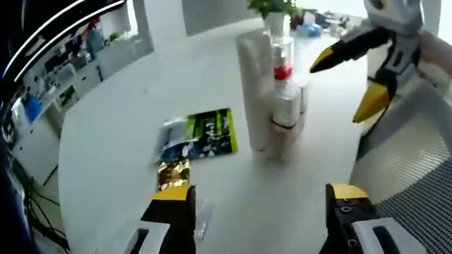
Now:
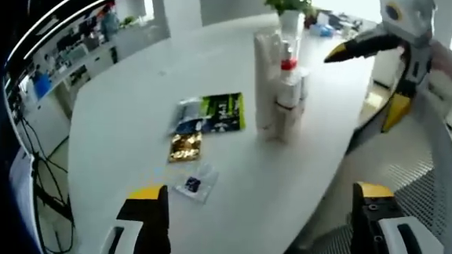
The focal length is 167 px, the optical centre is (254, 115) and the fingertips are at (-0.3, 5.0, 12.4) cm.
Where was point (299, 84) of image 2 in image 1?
[298, 97]
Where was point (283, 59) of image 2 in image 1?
[276, 67]
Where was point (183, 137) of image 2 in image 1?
[169, 166]
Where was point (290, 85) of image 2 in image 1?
[288, 100]
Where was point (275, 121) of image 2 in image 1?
[272, 142]
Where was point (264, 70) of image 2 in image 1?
[254, 81]
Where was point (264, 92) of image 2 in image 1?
[256, 109]
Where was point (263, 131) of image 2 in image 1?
[259, 153]
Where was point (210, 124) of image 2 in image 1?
[197, 148]
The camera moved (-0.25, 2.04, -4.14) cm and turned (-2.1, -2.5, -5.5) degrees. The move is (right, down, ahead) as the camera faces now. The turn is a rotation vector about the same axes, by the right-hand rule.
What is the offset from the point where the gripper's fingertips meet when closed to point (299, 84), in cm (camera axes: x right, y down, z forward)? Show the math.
Same point in image 1: (298, 97)
Lens distortion: too large to triangulate
Depth by eye: about 22.1 cm
Right of the camera: about 6.2 cm
Down from the camera: about -4.3 cm
Offset = (right, down, depth) - fingertips = (6.2, -4.3, 22.1) - (-0.3, 5.0, 12.4) = (6.5, -9.3, 9.7) cm
Between the fingers? no
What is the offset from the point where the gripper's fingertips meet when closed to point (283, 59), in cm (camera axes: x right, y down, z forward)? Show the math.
Same point in image 1: (276, 67)
Lens distortion: small
Corrected for the turn = (276, 67) rotated by (2.1, 2.5, 5.5) degrees = (289, 63)
Shift in x = 289 - 283 = 6 px, too small to triangulate
Depth by eye: about 23.7 cm
Right of the camera: about 4.4 cm
Down from the camera: about -8.3 cm
Offset = (right, down, depth) - fingertips = (4.4, -8.3, 23.7) - (-0.3, 5.0, 12.4) = (4.7, -13.3, 11.3) cm
Between the fingers? no
